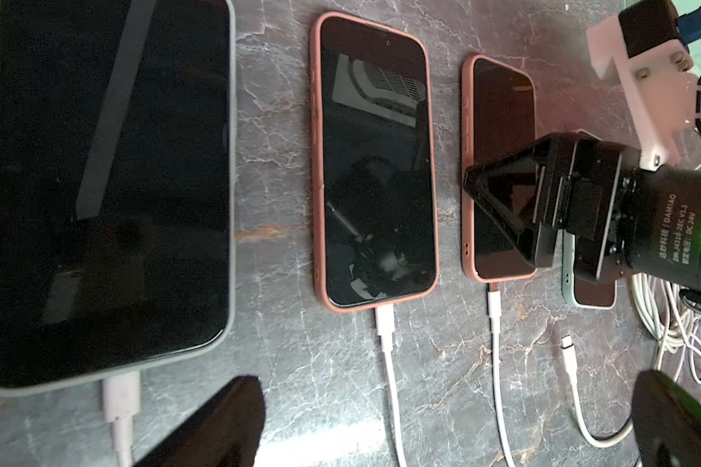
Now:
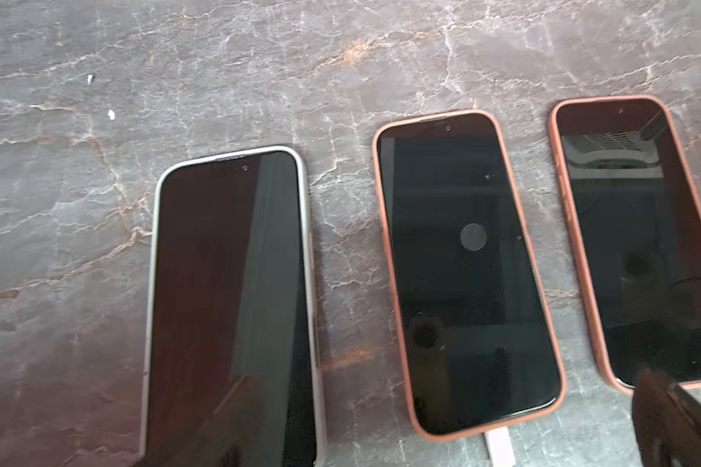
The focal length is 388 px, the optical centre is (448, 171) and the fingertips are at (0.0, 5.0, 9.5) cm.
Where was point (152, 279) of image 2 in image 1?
out of view
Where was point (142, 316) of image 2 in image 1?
out of view
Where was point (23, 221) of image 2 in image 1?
out of view
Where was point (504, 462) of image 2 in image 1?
[387, 329]
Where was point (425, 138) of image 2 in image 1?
[363, 42]
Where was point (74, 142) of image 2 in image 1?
out of view
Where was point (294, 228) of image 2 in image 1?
[217, 84]
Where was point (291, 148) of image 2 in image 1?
out of view
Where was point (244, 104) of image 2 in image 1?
out of view
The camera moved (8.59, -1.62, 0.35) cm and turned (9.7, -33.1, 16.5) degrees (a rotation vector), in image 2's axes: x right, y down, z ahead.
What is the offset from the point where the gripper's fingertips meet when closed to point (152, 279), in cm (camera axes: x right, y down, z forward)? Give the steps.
Same point in image 1: out of view, so can't triangulate
Depth ≈ 18.7 cm
Right of the camera ≈ -14.3 cm
Down from the camera ≈ 4.9 cm
Offset = (right, down, depth) - fingertips = (-14.3, 4.9, 18.7) - (0.0, 5.0, 9.5) = (-14.3, -0.1, 9.2) cm
Would the fingertips close on that exact spot? no
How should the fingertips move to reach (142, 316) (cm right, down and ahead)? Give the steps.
Same point in image 1: out of view, so can't triangulate
Depth ≈ 18.9 cm
Right of the camera ≈ -14.9 cm
Down from the camera ≈ 6.7 cm
Offset = (right, down, depth) - fingertips = (-14.9, 6.7, 18.9) - (0.0, 5.0, 9.5) = (-14.9, 1.7, 9.4) cm
Would the fingertips close on that exact spot? no
